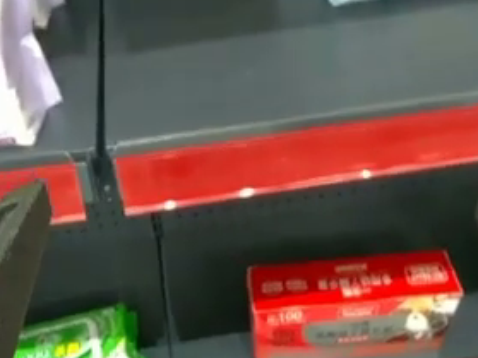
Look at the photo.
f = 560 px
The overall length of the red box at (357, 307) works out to 24 centimeters.
